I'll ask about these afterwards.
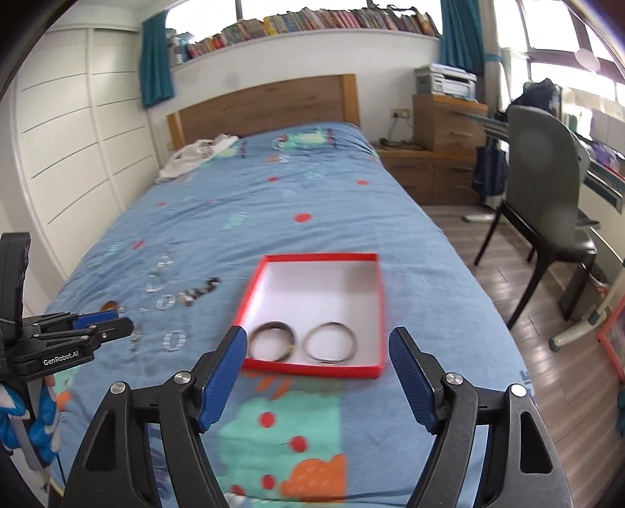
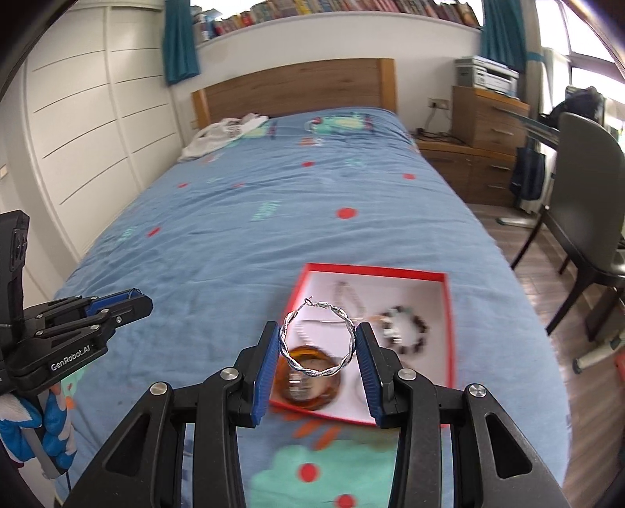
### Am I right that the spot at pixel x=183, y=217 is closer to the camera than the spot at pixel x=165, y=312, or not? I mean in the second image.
No

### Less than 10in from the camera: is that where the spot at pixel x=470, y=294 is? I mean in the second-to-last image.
No

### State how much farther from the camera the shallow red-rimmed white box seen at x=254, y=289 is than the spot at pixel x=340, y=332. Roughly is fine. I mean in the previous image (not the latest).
2in more distance.

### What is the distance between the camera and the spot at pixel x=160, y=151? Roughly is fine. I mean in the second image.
58in or so.

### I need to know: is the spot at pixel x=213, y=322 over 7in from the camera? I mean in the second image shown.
Yes

